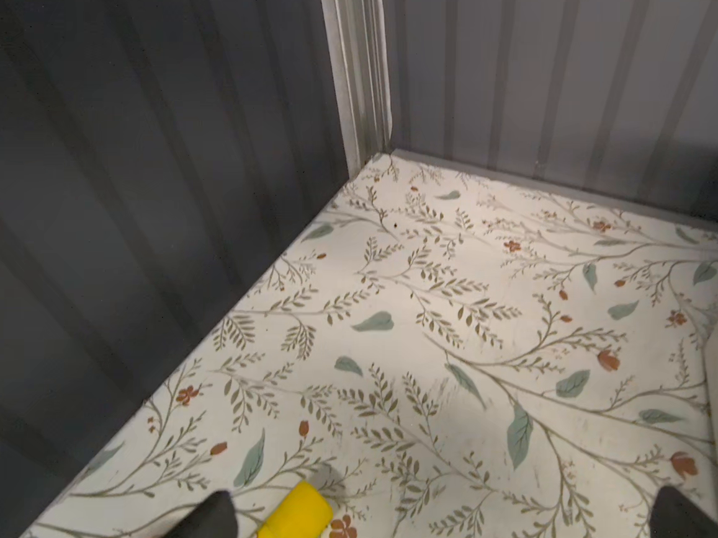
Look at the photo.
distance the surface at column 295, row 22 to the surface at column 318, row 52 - 0.04 m
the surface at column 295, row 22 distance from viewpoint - 0.40 m
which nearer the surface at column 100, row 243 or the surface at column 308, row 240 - the surface at column 100, row 243
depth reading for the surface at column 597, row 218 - 0.37 m
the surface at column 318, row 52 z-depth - 0.44 m
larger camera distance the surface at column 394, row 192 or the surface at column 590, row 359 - the surface at column 394, row 192
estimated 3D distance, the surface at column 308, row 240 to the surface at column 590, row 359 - 0.26 m
